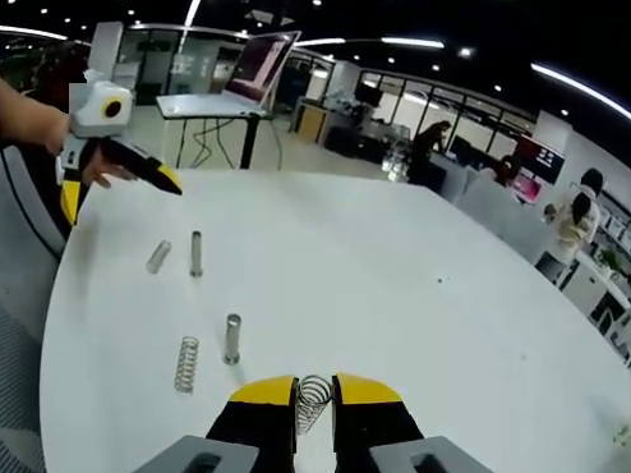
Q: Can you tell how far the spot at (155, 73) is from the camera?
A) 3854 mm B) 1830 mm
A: A
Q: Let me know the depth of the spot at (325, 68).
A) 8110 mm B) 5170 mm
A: B
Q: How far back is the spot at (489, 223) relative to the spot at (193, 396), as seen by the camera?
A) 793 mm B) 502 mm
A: A
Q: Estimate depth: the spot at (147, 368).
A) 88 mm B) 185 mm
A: B
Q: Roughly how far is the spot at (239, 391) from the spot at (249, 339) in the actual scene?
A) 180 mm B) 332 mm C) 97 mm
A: A
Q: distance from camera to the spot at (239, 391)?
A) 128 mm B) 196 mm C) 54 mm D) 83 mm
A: D
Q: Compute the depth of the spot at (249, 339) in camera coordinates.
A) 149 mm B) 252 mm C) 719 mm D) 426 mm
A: B
